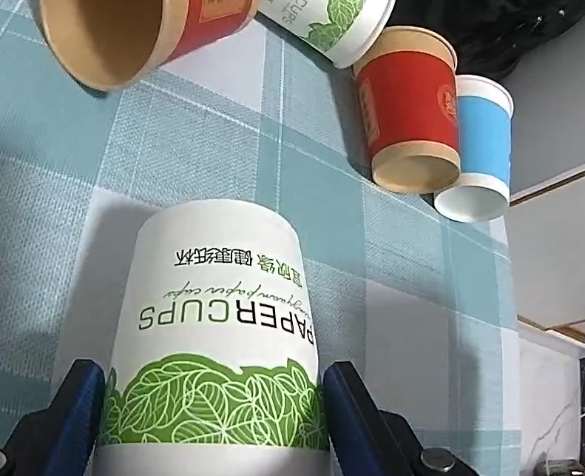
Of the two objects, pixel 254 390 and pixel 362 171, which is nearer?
pixel 254 390

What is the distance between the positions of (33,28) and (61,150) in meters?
0.06

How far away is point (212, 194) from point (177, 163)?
1.9cm

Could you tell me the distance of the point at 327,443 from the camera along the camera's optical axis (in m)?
0.10

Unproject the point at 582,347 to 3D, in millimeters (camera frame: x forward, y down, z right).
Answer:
(1421, 379, 1104)

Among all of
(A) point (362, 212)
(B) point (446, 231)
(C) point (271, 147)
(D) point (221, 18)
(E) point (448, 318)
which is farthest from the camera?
(B) point (446, 231)

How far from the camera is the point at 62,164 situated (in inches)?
5.88

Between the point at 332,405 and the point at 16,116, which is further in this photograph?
the point at 16,116

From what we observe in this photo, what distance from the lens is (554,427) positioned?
1.29 metres

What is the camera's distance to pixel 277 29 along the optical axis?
260 mm

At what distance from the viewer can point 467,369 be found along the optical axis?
10.42 inches

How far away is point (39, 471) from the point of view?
0.204 ft

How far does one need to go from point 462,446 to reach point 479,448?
0.072ft

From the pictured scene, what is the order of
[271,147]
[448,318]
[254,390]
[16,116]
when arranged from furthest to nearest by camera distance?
[448,318] → [271,147] → [16,116] → [254,390]

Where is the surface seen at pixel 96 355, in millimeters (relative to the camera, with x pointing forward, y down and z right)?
(136, 39, -64)

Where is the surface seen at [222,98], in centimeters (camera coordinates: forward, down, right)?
(21.0, -6.7, -3.2)

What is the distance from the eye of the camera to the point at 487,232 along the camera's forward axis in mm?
334

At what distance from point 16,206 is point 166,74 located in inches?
3.76

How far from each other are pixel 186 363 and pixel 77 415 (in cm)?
2.6

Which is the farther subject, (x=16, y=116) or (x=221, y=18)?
(x=221, y=18)

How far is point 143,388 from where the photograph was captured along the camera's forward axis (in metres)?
0.09

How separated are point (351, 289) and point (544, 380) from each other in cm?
143.3

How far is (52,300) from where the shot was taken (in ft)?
0.43
